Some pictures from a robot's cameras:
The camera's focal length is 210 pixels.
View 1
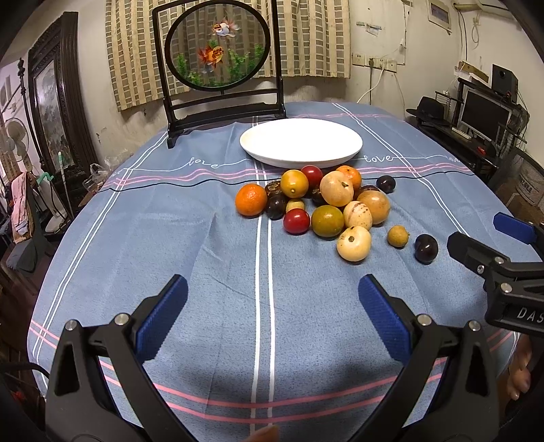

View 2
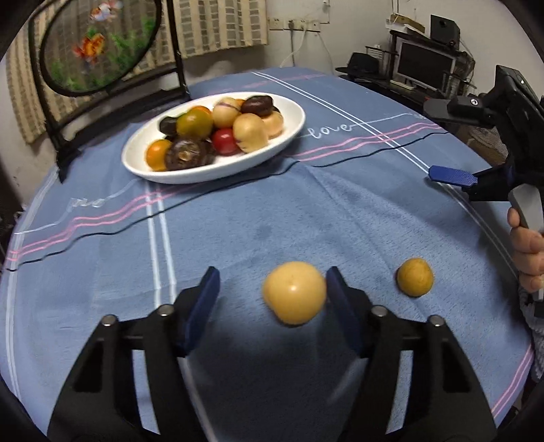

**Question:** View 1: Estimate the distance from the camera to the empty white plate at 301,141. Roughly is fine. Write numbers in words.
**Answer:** Forty-five centimetres.

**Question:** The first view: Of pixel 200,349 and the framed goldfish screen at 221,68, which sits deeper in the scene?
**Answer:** The framed goldfish screen at 221,68.

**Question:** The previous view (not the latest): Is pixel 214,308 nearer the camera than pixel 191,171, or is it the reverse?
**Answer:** Pixel 214,308.

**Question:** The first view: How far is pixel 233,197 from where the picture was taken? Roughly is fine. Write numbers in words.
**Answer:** Thirty-one centimetres.

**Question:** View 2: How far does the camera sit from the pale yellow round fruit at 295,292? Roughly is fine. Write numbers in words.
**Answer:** Ten centimetres.

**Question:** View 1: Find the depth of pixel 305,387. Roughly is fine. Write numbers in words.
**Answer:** Twelve centimetres.

